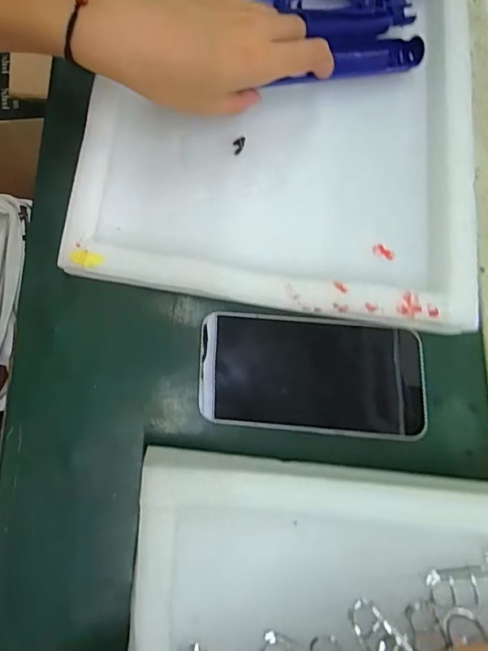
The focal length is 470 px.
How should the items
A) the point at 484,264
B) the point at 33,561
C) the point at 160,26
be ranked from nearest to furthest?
the point at 160,26, the point at 33,561, the point at 484,264

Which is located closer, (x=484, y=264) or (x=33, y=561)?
(x=33, y=561)

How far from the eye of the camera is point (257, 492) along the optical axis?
0.33m

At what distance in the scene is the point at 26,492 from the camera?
0.36 metres

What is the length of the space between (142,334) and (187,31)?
22.2 centimetres

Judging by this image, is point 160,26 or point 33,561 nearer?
point 160,26

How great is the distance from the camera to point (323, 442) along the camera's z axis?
1.252 ft

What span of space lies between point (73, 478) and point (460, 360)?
0.962ft

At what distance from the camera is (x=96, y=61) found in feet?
0.82

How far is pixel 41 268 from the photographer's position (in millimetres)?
357

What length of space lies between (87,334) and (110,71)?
0.20 metres

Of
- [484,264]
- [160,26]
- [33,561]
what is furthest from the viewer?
[484,264]

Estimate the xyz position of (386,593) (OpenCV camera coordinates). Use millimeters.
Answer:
(76, 147, 363)

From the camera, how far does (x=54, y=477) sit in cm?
35.9

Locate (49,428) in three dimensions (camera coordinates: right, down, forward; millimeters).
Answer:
(-144, 69, 354)

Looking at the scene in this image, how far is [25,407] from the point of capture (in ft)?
1.15

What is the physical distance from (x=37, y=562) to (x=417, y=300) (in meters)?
0.31

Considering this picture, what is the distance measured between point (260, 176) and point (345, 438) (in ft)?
0.64

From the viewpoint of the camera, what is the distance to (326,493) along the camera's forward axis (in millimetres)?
336

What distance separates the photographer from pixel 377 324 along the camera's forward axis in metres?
0.38

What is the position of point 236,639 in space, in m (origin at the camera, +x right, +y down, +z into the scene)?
(-0.013, 0.176, 0.354)

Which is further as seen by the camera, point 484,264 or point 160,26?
point 484,264

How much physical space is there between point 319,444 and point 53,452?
0.616ft
